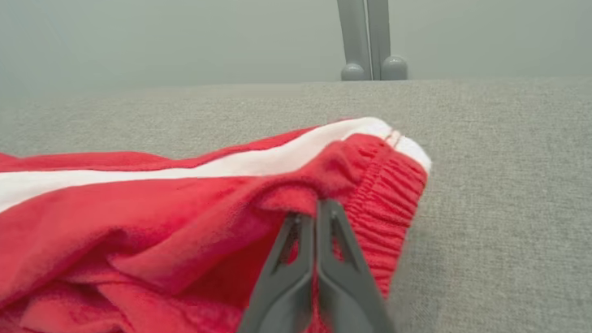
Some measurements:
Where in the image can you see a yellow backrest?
The camera can't see the yellow backrest from here.

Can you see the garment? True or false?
true

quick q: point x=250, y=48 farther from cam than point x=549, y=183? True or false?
true

